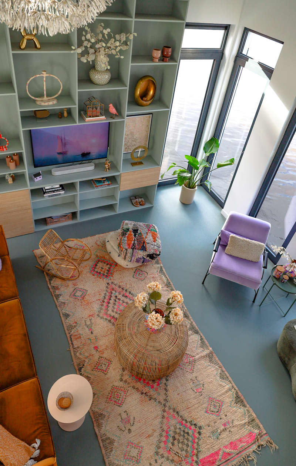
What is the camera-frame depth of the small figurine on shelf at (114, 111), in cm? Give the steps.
Opposite edges: (110, 103), (117, 116)
Physical size across the view ≈ 18.4 cm
Apparent size = √((117 - 110)² + (116 - 103)²) = 15 px
Focal length ≈ 330 px
Distance = focal length · physical size / apparent size = 330 · 18.4 / 15 = 404.8 cm
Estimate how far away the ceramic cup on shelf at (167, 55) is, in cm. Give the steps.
Opposite edges: (167, 46), (165, 62)
Physical size across the view ≈ 20.1 cm
Apparent size = √((167 - 165)² + (62 - 46)²) = 16 px
Distance = focal length · physical size / apparent size = 330 · 20.1 / 16 = 414.6 cm
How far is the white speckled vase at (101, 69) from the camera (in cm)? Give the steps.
Opposite edges: (102, 56), (102, 85)
Physical size across the view ≈ 34.7 cm
Apparent size = 85 - 56 = 29 px
Distance = focal length · physical size / apparent size = 330 · 34.7 / 29 = 394.9 cm
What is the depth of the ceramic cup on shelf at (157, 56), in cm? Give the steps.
Opposite edges: (156, 48), (156, 62)
Physical size across the view ≈ 16.9 cm
Apparent size = 62 - 48 = 14 px
Distance = focal length · physical size / apparent size = 330 · 16.9 / 14 = 398.4 cm
